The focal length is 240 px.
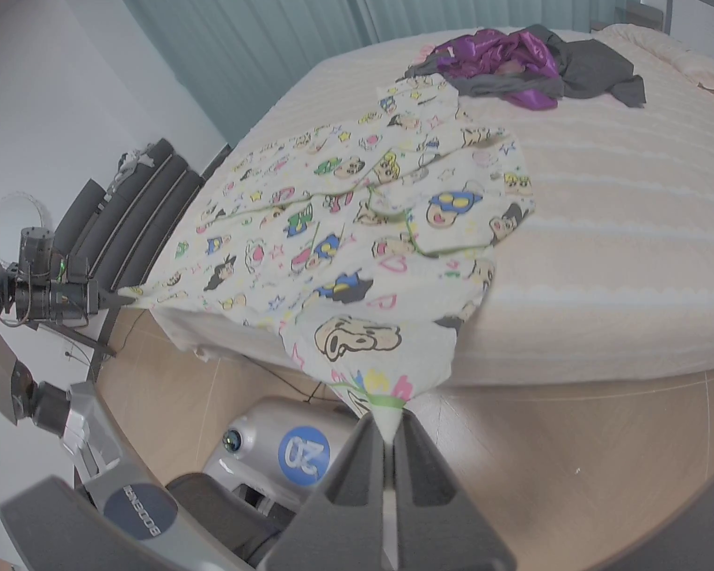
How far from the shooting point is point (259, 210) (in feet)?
1.248

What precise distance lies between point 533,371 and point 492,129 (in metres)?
0.306

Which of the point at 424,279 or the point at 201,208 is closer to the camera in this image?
the point at 424,279

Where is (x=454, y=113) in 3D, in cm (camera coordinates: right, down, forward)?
(14.2, -26.2, 30.2)

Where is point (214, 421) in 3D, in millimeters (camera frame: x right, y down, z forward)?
(-516, 476, 731)

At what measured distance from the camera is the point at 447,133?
288 millimetres

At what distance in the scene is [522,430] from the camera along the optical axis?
0.424 metres

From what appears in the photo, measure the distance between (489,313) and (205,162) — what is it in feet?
8.635

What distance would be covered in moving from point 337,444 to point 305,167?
1.494ft

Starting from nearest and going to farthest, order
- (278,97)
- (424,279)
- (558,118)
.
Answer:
(424,279) < (558,118) < (278,97)

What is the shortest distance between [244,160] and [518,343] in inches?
26.86

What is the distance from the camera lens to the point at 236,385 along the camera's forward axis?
0.777 m

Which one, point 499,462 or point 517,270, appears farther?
point 499,462

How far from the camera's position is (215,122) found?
1.905 meters

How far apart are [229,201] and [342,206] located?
29.3 cm

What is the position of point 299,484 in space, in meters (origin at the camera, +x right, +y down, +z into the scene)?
(-0.099, 0.314, 0.316)

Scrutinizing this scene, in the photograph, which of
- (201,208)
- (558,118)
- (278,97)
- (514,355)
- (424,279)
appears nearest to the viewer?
(424,279)

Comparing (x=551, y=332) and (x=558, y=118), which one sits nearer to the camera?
(x=551, y=332)

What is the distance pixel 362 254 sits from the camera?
0.774ft

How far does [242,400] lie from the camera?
0.737 meters

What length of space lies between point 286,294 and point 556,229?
0.290m

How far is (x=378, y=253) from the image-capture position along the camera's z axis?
0.741 ft

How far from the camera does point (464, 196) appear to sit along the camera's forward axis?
0.217 meters
